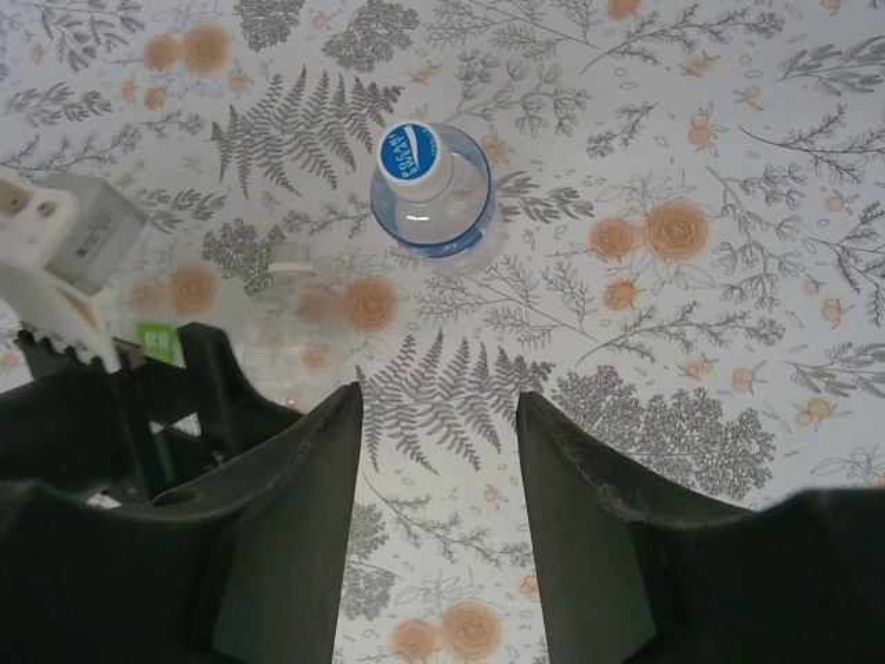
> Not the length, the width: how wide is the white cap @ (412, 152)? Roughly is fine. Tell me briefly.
Around 3 cm across.
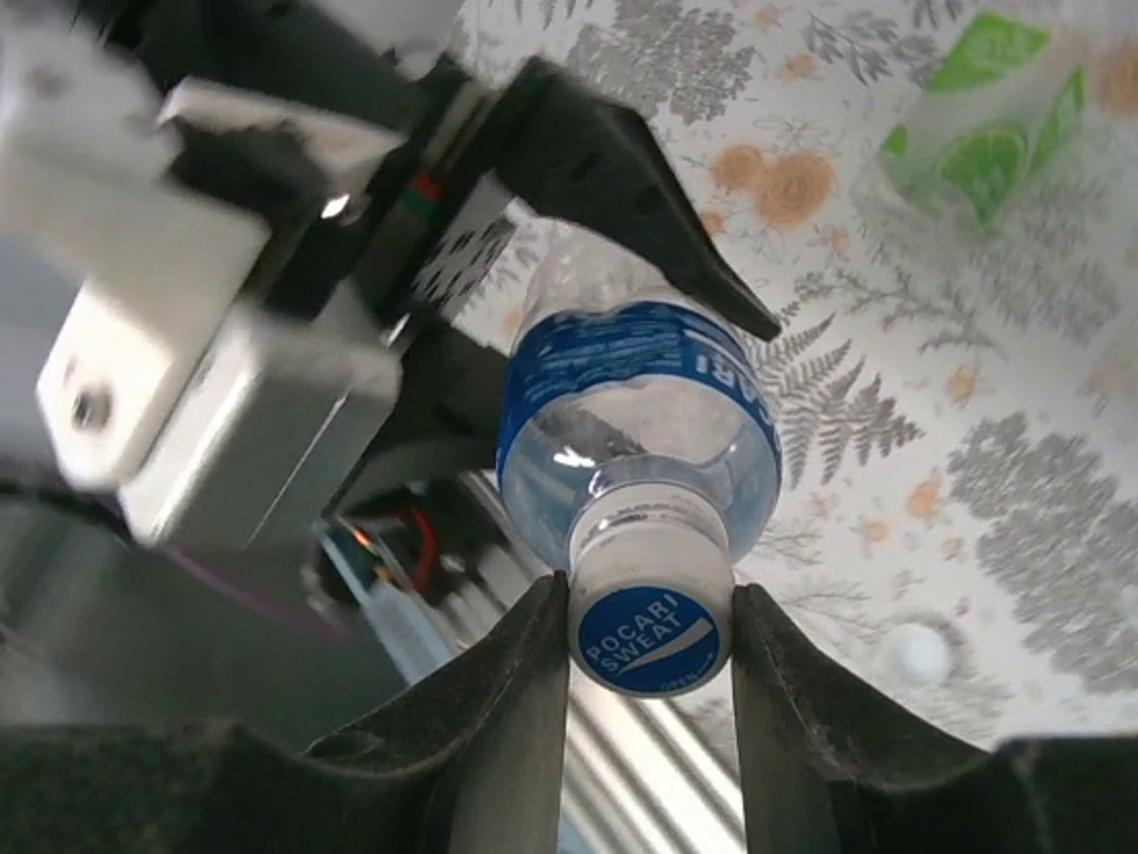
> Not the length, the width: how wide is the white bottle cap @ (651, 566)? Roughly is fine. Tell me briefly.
Around 3 cm across.
